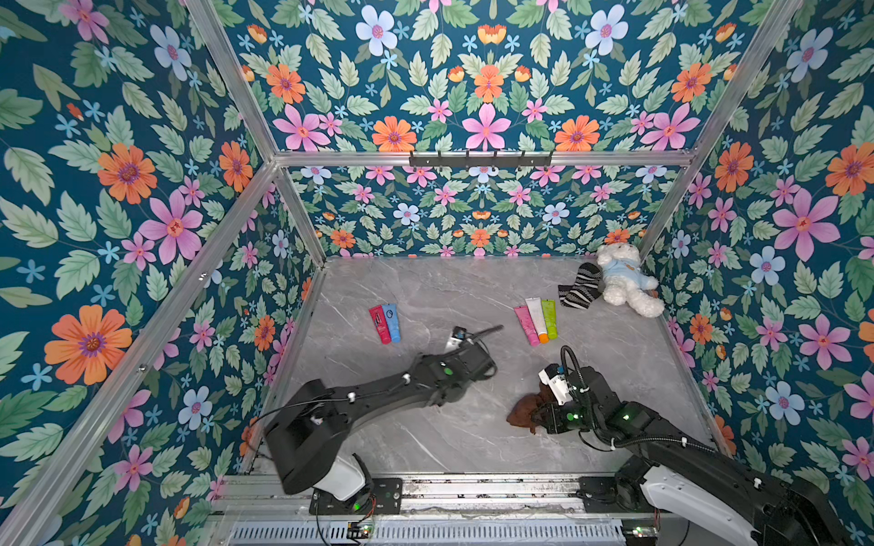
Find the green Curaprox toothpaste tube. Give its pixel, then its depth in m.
(549, 305), 1.082 m
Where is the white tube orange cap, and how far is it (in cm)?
(536, 309), 106.2 cm
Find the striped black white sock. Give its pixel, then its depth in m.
(589, 285), 1.118 m
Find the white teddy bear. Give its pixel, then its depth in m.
(625, 282), 1.046 m
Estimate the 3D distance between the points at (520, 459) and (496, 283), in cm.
55.2
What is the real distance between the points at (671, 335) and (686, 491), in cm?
61.3
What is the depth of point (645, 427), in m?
0.580
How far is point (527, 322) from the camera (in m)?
1.033
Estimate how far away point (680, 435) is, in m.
0.547
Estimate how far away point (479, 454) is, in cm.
81.0
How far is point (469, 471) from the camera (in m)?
0.803
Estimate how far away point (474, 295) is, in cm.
111.6
